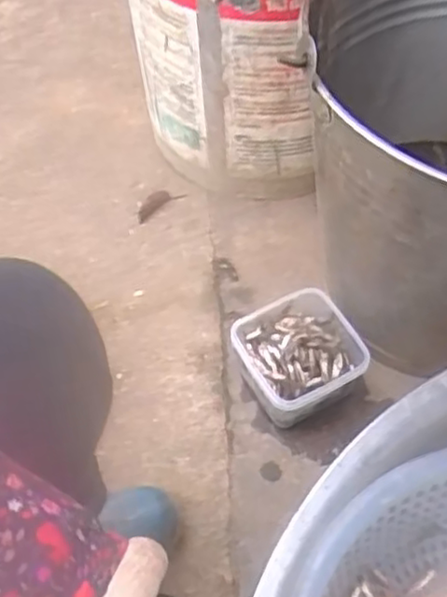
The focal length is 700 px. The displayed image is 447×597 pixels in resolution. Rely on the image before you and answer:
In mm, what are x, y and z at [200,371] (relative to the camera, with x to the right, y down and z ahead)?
(-23, 74, 686)

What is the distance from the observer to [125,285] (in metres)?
0.772

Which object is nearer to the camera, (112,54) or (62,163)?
(62,163)

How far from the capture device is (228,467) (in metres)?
0.630

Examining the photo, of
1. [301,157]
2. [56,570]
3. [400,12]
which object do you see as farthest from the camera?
[301,157]

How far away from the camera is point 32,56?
3.439ft

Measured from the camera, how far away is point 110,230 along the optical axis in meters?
0.822

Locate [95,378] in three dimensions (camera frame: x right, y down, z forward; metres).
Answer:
(-0.063, 0.041, 0.344)

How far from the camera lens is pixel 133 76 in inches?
37.89

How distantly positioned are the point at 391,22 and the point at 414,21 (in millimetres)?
26

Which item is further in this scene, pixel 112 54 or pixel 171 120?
pixel 112 54

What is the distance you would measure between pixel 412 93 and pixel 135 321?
0.360 m

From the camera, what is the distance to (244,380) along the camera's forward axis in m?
0.673

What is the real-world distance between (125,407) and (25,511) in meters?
0.458

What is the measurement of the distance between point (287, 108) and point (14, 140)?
1.371 feet

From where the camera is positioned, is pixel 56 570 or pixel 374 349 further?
pixel 374 349

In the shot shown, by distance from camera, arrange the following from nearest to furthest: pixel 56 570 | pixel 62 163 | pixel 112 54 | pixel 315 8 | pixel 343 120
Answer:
pixel 56 570 < pixel 343 120 < pixel 315 8 < pixel 62 163 < pixel 112 54

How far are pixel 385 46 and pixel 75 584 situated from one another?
22.84 inches

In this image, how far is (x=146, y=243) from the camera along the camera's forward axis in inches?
31.38

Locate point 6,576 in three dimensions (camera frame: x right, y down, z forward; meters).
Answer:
(-0.068, 0.087, 0.213)

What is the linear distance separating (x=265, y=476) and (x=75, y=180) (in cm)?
46.4

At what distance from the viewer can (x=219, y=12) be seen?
0.631 meters

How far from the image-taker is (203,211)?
0.803 m
